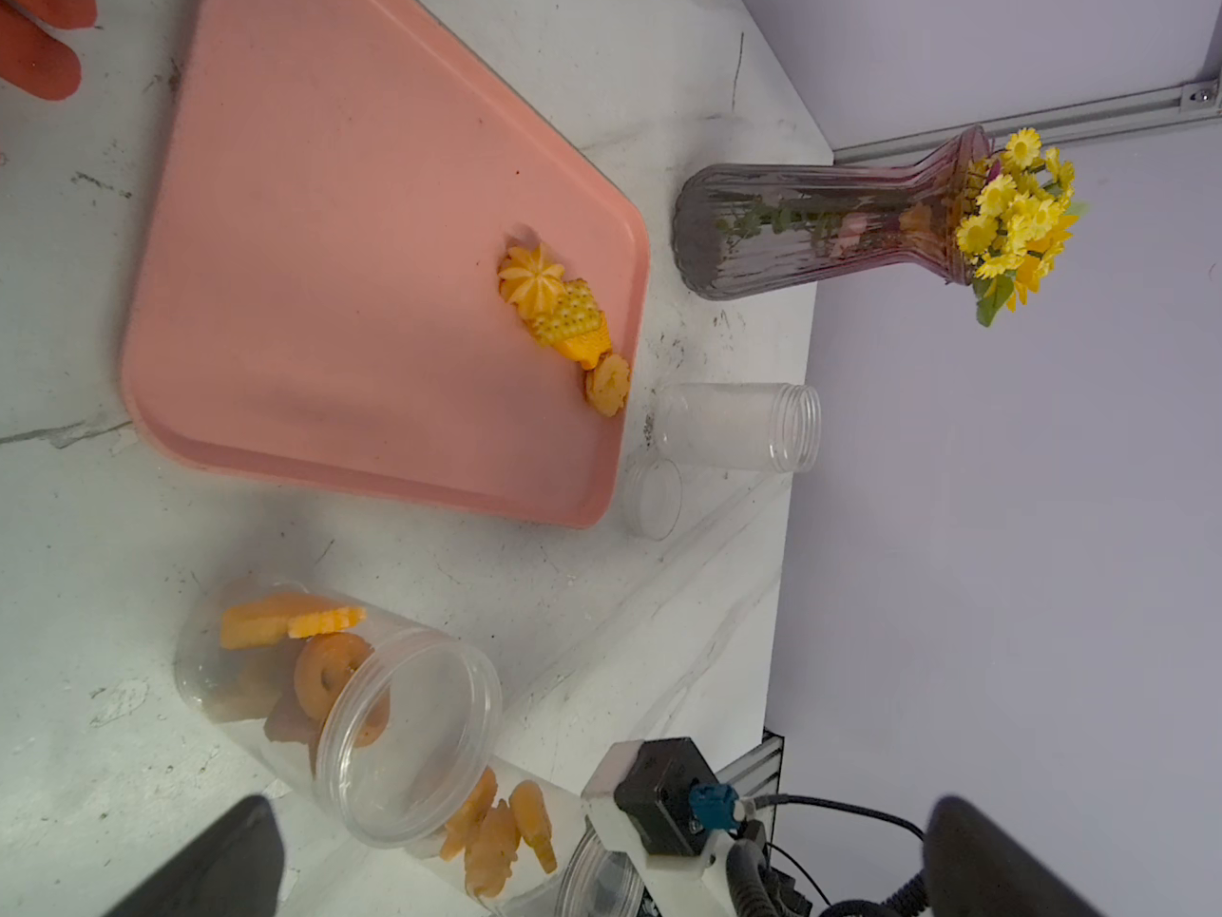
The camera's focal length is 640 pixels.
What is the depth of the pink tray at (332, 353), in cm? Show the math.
True size ≈ 22.2 cm
Edge pixels: (356, 492), (438, 24)
Size in pixels = √((438 - 356)² + (492 - 24)²) = 475 px
Distance = focal length · true size / size in pixels = 640 · 22.2 / 475 = 29.9 cm
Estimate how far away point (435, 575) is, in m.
0.364
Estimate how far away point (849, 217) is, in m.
0.461
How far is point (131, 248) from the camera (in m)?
0.235
